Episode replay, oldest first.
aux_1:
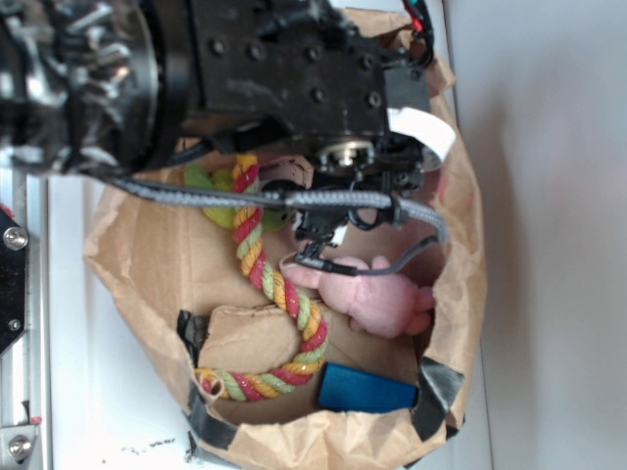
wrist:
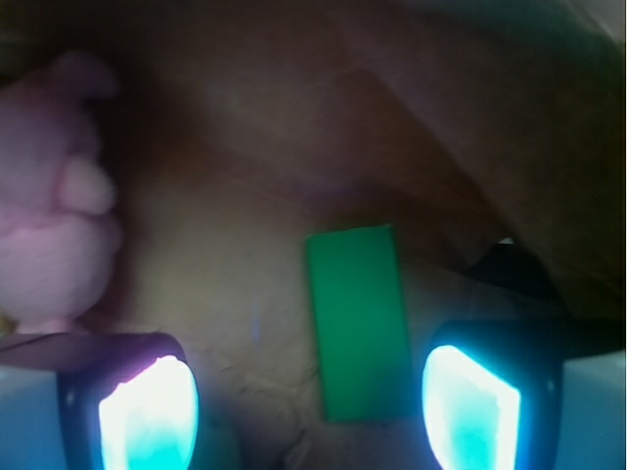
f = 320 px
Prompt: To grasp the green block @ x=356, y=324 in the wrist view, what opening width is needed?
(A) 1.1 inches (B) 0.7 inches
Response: A

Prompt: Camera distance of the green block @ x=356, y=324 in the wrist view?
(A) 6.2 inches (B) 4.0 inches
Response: B

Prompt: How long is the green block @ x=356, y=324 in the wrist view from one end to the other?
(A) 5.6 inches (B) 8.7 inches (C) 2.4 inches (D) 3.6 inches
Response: C

